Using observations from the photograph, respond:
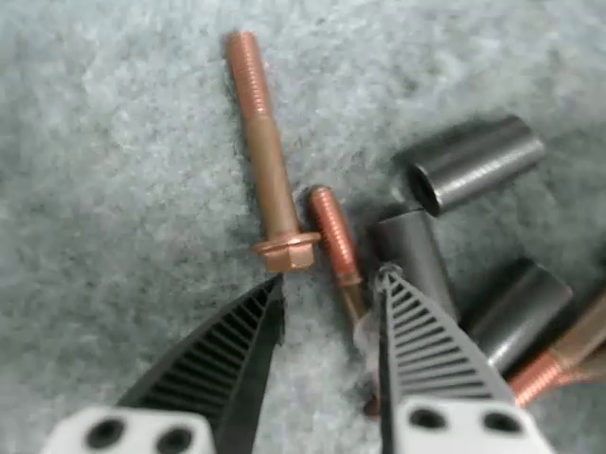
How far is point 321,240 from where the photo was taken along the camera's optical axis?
128 millimetres

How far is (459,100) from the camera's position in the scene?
0.132 metres

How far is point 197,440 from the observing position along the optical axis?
2.72 inches

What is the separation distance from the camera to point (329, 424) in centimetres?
12.8

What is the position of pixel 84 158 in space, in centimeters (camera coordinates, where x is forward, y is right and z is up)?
(13.2, -6.7, 2.1)

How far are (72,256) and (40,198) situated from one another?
2.1cm

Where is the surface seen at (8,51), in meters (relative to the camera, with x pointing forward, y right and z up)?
(0.135, -0.093, 0.056)

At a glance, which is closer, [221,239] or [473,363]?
[473,363]

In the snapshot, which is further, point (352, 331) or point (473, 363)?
point (352, 331)

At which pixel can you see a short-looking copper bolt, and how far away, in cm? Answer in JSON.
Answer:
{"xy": [333, 232], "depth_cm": 12.2}

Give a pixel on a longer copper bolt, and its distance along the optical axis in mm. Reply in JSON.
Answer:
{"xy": [268, 156], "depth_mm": 123}

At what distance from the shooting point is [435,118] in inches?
5.17

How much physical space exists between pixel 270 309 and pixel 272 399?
0.107 ft

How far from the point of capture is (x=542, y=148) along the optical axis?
119 mm

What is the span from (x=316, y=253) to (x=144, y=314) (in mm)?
55

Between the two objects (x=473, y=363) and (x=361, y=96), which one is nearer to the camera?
(x=473, y=363)

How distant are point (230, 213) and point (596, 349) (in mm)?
112

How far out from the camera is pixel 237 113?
13.2 centimetres

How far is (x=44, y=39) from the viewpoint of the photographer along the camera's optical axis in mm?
135
